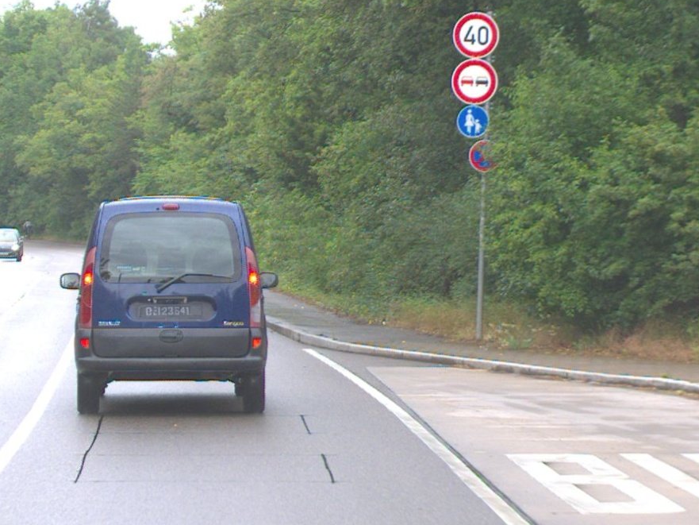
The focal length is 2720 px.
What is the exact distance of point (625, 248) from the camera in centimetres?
3264

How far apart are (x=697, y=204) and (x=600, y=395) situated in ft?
23.5

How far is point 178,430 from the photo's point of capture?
20.9m

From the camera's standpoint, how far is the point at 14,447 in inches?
752

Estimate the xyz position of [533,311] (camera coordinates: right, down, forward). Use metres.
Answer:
(2.47, 0.65, 36.47)

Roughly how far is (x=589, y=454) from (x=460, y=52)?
80.9ft

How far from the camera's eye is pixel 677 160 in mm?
32384

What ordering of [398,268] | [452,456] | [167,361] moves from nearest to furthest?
[452,456] < [167,361] < [398,268]

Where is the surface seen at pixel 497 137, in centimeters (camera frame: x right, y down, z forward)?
(205, -173, 3771)

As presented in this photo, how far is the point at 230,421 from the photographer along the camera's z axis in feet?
71.9

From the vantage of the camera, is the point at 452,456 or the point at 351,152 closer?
the point at 452,456

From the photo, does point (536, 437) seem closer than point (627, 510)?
No

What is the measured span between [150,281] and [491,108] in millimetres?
14332

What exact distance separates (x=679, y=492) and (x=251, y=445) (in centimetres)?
416

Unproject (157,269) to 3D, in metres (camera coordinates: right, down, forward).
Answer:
(-1.56, 0.06, 22.06)

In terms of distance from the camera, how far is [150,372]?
71.8 ft

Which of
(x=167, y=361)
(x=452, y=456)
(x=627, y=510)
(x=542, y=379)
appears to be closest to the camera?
(x=627, y=510)

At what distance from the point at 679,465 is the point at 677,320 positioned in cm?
1470

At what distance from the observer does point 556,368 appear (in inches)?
1168

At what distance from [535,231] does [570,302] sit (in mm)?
1117

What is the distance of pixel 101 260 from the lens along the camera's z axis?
72.5 feet

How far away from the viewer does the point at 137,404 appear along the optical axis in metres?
23.8

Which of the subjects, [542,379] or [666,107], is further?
[666,107]
